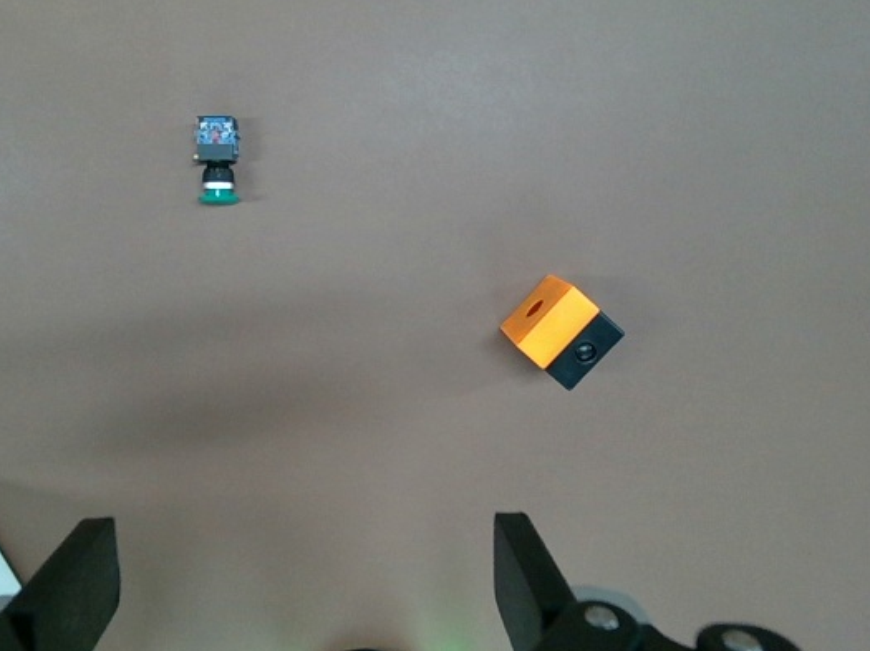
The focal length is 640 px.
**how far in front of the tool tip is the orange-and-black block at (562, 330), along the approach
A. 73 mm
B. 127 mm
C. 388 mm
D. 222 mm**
C.

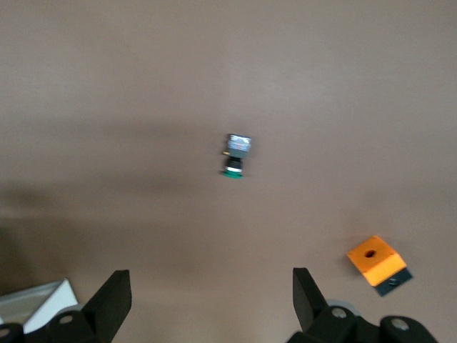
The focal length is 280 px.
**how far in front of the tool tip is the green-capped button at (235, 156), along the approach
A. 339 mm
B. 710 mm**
A.

